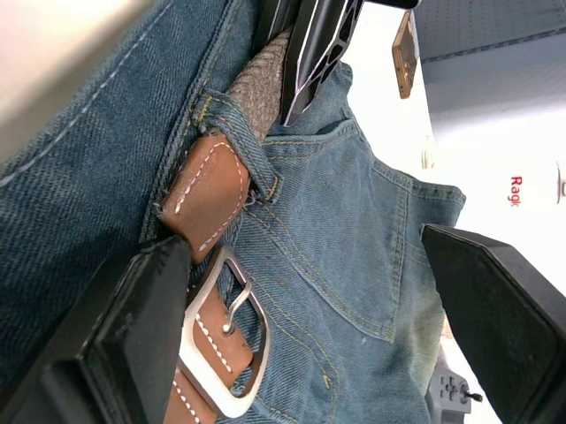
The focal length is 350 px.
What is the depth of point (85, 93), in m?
0.080
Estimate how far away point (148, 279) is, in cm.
6.7
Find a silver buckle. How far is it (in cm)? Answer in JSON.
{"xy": [228, 405], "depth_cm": 10.4}
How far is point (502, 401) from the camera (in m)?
0.068
